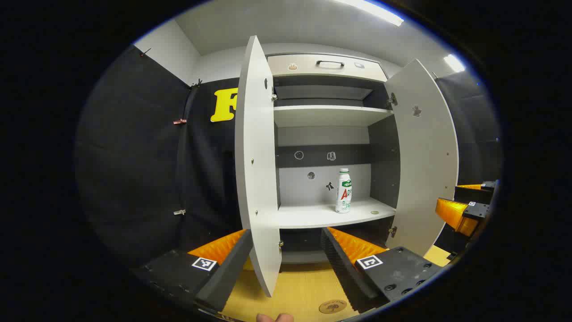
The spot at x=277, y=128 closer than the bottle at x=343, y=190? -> nope
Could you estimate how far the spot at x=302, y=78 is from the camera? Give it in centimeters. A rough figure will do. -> It's roughly 46 cm from the lens.
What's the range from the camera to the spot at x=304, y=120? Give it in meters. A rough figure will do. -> Estimated at 0.60 m.
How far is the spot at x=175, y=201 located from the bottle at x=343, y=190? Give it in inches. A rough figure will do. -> Just about 39 in.
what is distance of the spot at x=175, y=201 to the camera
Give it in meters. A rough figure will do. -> It's 0.72 m away.
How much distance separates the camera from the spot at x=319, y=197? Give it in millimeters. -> 696 mm from the camera.
